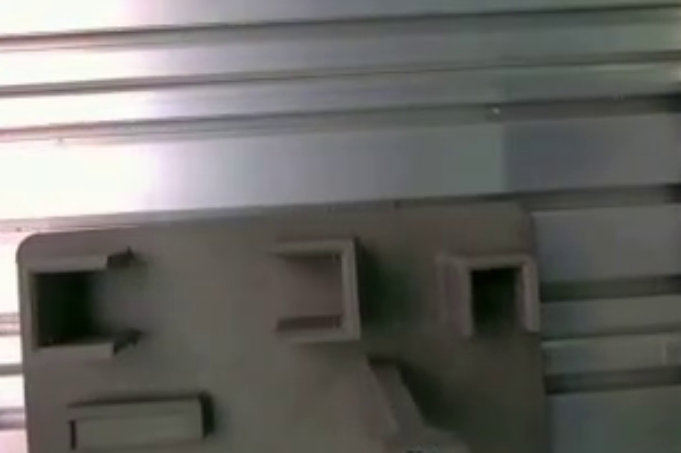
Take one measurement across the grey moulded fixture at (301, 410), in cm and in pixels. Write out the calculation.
True size ≈ 21.8 cm
Opposite edges: (28, 426), (545, 397)
Size in the image = √((545 - 28)² + (426 - 397)²) = 518 px
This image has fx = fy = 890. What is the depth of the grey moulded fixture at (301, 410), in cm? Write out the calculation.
Distance = focal length · true size / size in the image = 890 · 21.8 / 518 = 37.5 cm
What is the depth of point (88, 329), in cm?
36.9
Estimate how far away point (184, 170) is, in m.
0.379
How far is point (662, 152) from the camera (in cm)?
38.5
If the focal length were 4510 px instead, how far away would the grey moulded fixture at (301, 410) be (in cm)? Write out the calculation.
Distance = focal length · true size / size in the image = 4510 · 21.8 / 518 = 189.8 cm
